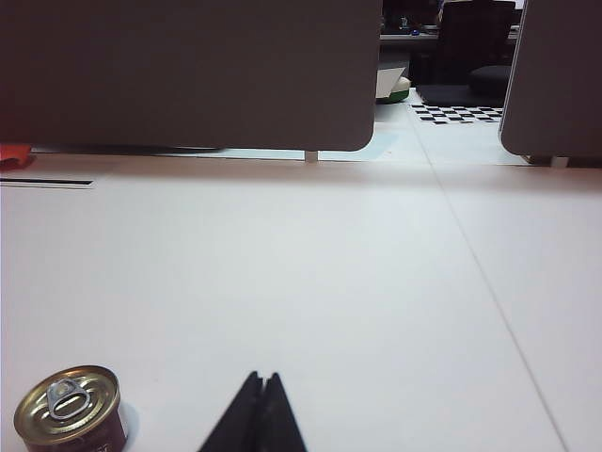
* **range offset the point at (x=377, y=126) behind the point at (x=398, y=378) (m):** 0.631
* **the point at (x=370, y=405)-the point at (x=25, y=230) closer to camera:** point at (x=370, y=405)
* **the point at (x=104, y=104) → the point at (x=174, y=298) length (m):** 0.471
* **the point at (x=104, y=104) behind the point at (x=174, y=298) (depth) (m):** 0.323
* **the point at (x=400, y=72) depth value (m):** 1.183
